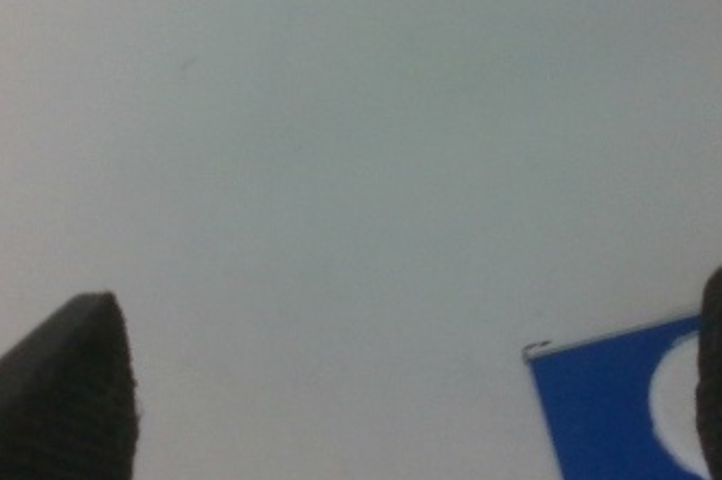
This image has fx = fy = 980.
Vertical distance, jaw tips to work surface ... 30.3cm
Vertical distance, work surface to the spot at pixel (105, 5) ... 0.0cm
